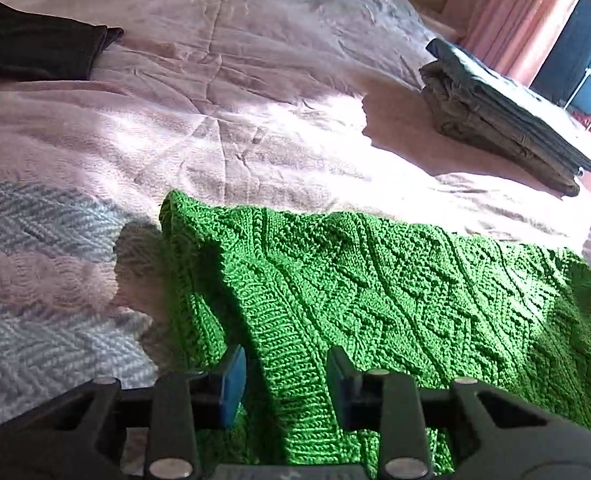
Between the lilac bedspread at <242, 48> and the dark garment at <0, 37>, what's the distance?
Answer: ~35.4 centimeters.
Range to the surface at <368, 105>?
Answer: ~56.1 centimeters.
Who is nearer to the camera, the surface at <125, 377> or the lilac bedspread at <242, 48>?
Answer: The surface at <125, 377>.
The surface at <274, 39> or the surface at <433, 149>: which one is nearer the camera?
Answer: The surface at <433, 149>.
Along the viewing direction, how far away is the dark garment at <0, 37>?
Answer: ~36.0 centimeters.
